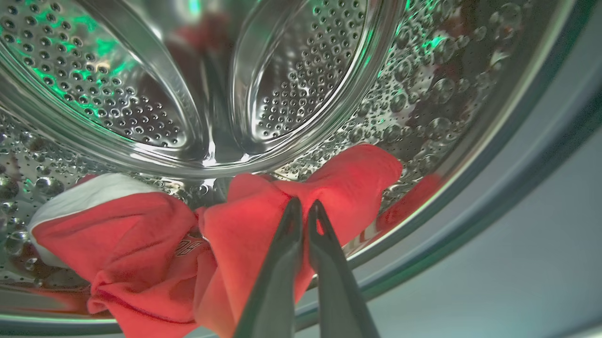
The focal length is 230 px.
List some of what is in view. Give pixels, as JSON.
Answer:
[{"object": "clothes", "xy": [141, 235]}]

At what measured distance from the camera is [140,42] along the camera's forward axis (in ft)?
0.781
